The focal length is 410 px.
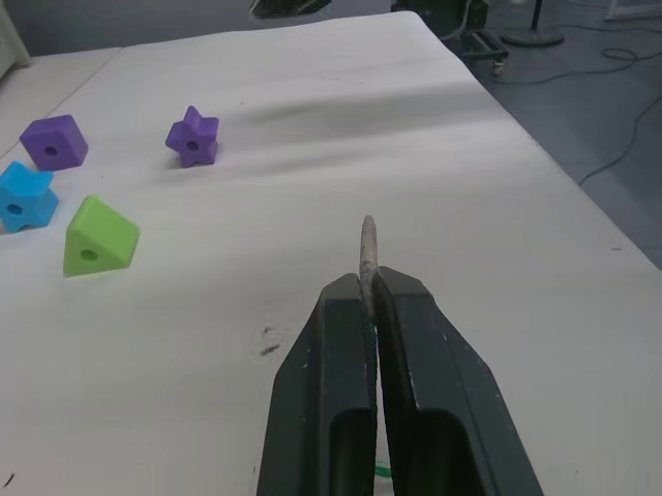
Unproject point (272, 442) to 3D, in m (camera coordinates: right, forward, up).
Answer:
(-0.008, 0.058, -0.028)

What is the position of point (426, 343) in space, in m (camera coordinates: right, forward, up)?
(0.016, 0.067, -0.016)

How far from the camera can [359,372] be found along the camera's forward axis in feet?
0.206

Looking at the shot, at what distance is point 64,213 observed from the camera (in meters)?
0.255

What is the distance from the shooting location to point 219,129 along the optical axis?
1.061 ft

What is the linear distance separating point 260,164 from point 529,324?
0.191 metres

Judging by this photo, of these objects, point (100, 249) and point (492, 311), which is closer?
point (492, 311)

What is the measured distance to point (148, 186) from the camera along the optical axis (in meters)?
0.269

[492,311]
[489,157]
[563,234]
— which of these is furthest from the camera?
[489,157]

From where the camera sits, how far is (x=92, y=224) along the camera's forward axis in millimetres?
202

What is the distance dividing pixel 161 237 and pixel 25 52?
0.492 metres

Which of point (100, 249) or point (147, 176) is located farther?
point (147, 176)

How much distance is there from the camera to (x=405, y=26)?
496mm

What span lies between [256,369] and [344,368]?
10.1 cm

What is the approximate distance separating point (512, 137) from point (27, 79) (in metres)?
0.552

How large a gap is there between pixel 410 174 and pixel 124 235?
0.166 m

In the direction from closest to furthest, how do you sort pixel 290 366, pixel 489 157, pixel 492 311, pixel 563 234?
1. pixel 290 366
2. pixel 492 311
3. pixel 563 234
4. pixel 489 157

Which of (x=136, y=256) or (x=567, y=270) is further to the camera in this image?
(x=136, y=256)

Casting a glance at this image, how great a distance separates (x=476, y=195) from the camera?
0.226 meters

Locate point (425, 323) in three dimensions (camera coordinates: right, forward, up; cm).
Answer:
(1.7, 7.1, -1.3)

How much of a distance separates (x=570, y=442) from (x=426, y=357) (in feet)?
0.308

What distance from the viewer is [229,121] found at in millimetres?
333

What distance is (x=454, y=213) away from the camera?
216 mm
